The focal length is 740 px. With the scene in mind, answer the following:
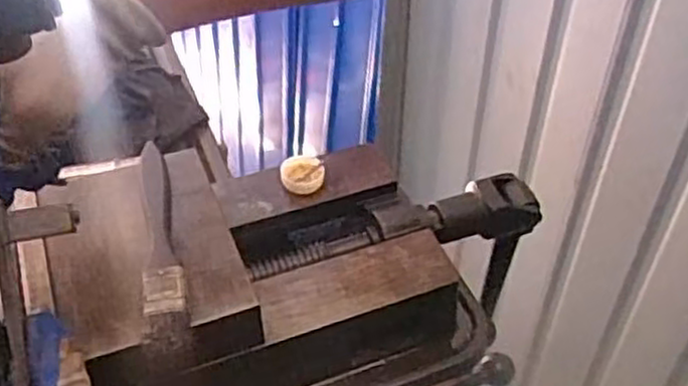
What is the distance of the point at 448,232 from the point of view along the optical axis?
0.570 meters

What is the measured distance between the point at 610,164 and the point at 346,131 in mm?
1245

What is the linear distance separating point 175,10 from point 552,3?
2.264ft

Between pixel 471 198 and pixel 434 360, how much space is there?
13.1cm

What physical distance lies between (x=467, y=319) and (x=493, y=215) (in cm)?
8.7

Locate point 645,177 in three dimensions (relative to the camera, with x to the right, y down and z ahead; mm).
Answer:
(414, -21, 1013)

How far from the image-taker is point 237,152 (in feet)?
7.283

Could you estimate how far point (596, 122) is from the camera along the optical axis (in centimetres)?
100.0

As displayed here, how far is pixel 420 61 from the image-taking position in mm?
1246

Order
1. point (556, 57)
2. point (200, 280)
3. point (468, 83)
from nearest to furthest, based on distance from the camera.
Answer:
point (200, 280) < point (556, 57) < point (468, 83)

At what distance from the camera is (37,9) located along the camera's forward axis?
21.4 centimetres

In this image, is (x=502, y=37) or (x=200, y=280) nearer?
(x=200, y=280)

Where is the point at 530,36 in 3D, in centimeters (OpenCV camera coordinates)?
(25.9, -21.7, 102.2)

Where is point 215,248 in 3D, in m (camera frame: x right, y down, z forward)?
(-0.080, 0.035, 0.461)

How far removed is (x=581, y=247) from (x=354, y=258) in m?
0.678

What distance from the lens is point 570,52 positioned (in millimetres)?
976

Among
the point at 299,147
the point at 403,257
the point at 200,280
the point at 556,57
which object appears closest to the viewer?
the point at 200,280

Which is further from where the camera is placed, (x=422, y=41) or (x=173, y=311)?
(x=422, y=41)

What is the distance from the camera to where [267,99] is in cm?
217.2

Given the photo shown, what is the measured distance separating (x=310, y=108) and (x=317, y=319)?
5.797 feet

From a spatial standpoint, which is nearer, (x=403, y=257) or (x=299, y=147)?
(x=403, y=257)

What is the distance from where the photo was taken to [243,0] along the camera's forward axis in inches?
16.47

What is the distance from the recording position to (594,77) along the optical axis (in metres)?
0.975
